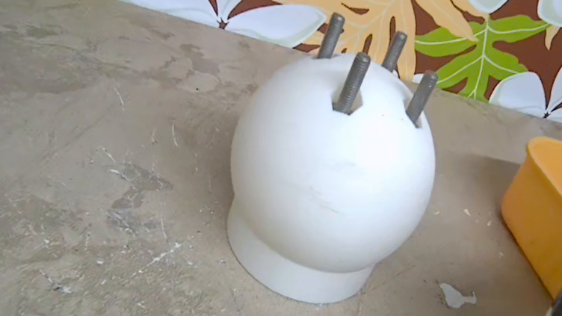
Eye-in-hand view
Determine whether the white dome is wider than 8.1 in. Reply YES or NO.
NO
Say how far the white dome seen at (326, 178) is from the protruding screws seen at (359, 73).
about 1.9 in
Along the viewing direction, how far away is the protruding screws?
about 9.5 in
